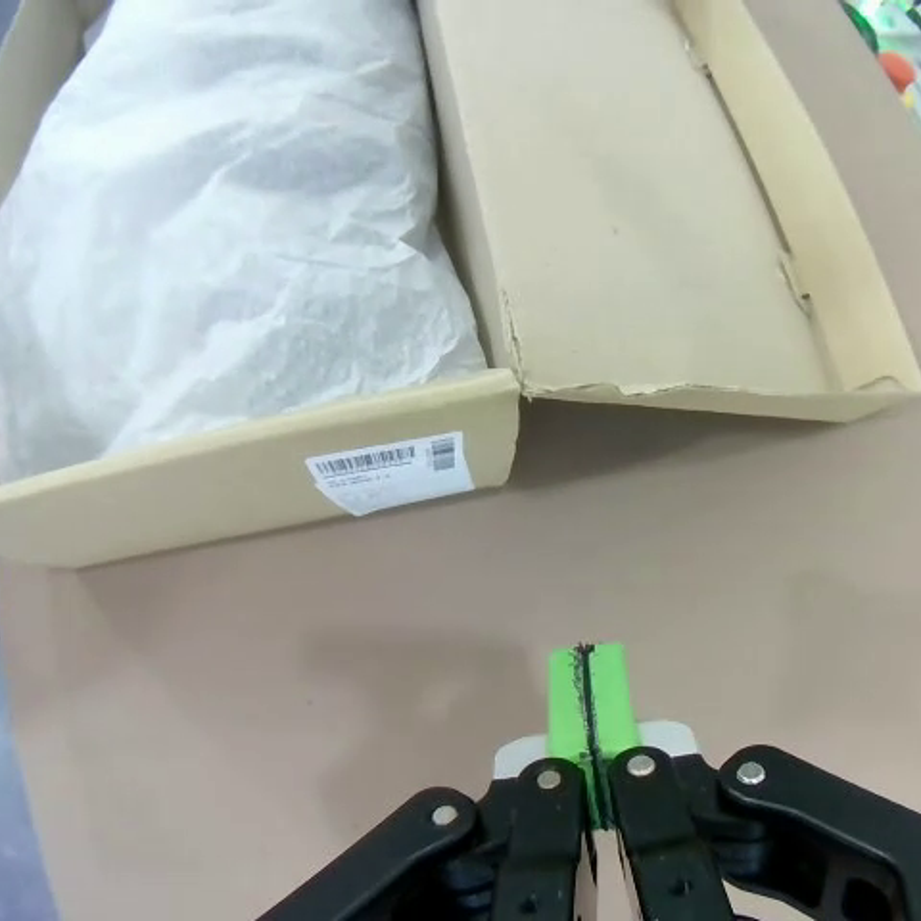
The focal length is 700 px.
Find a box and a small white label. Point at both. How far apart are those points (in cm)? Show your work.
Box: at (659, 244), depth ≈ 25.8 cm
Small white label: at (394, 474), depth ≈ 23.4 cm
Offset across the image ≈ 13.1 cm
Depth offset = 25.8 − 23.4 = 2.4 cm
Total distance = √(offset across the image² + depth offset²) = √(13.1² + 2.4²) = 13.3 cm
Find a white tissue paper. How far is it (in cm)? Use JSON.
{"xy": [215, 250], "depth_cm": 21.5}
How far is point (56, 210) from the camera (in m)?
0.21
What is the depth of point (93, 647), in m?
0.27
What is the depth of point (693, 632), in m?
0.30
